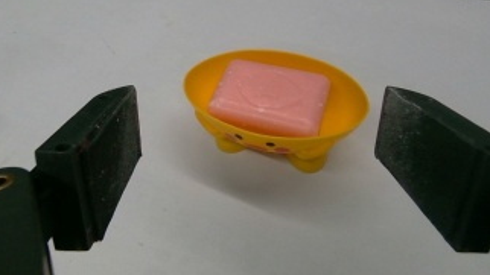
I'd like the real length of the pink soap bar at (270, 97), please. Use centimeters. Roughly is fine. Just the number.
7

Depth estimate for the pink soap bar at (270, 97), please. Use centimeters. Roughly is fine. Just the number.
22

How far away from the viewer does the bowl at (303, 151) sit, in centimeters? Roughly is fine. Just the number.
21

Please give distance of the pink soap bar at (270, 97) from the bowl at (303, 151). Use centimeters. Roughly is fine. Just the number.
4

